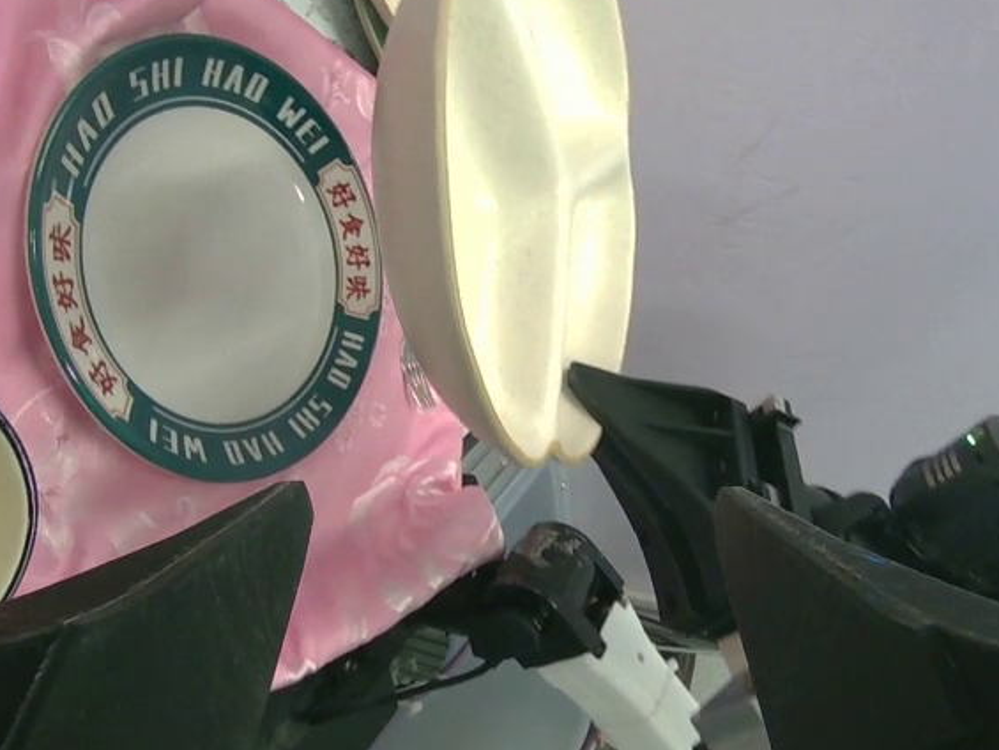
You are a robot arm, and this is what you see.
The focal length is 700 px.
The gap from the gripper tips to the lettered plate at (x=205, y=260) is around 241 millimeters.
The distance separating the cream divided plate at (x=501, y=119) from the fingertips is 137 millimeters.
